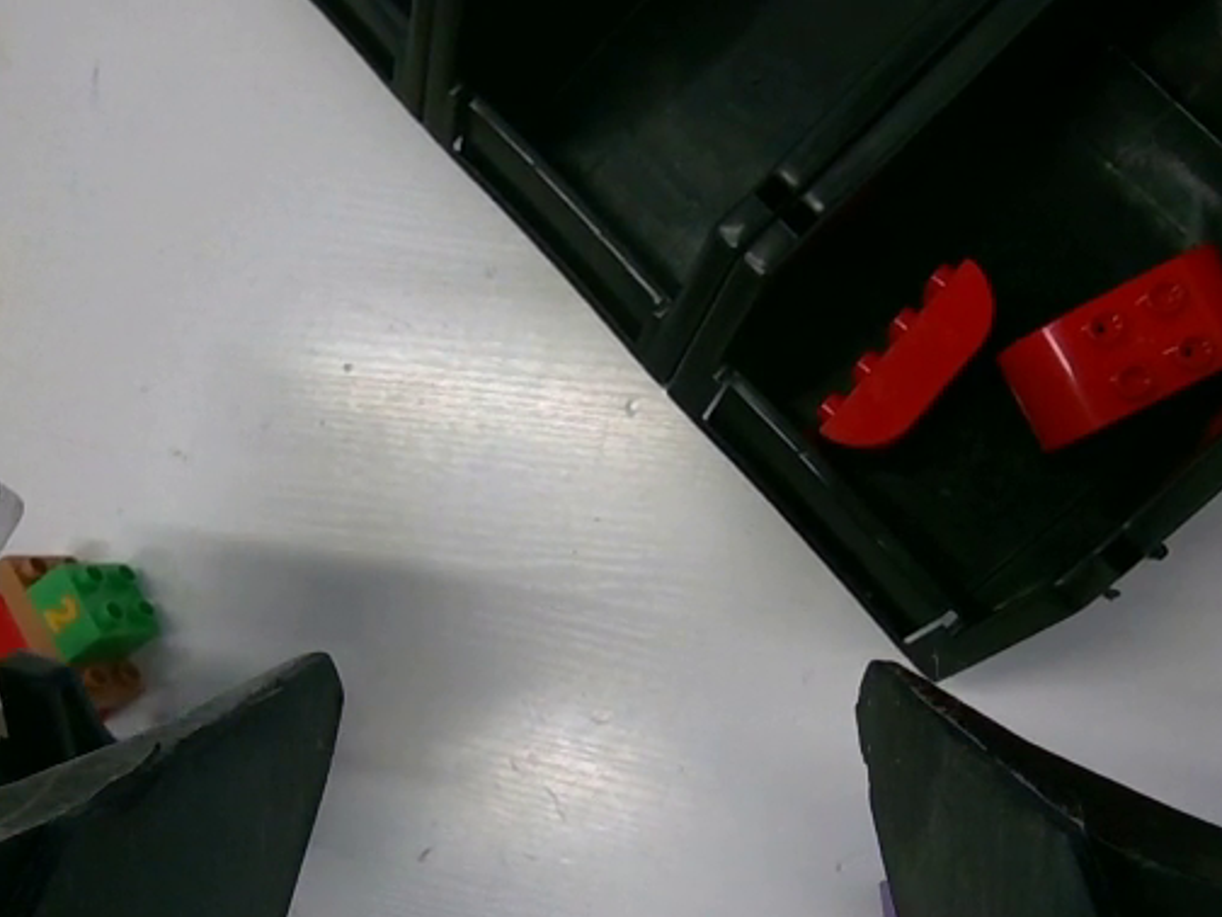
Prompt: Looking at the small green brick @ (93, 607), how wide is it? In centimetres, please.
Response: Somewhere near 3.4 centimetres.

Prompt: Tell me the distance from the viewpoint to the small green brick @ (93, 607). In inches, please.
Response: Its depth is about 13.5 inches.

